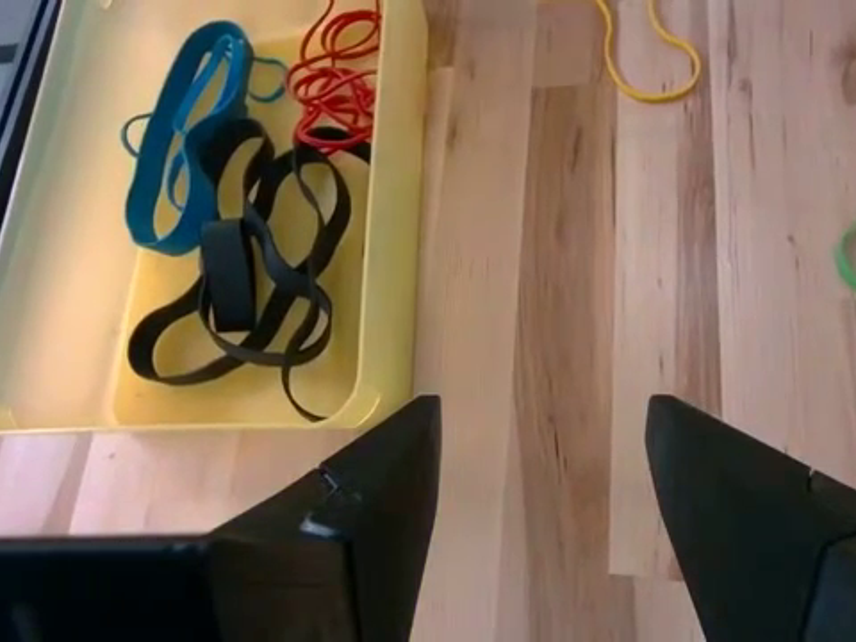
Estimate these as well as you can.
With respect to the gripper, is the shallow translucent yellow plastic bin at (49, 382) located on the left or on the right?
I'd say left.
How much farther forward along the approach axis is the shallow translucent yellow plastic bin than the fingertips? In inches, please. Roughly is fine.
6 inches more.
